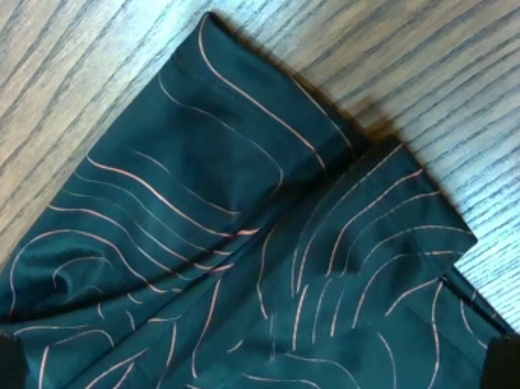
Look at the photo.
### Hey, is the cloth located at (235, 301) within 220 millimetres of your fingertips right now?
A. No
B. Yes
B

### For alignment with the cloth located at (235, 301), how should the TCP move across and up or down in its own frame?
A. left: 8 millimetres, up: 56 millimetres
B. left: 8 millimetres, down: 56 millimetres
B

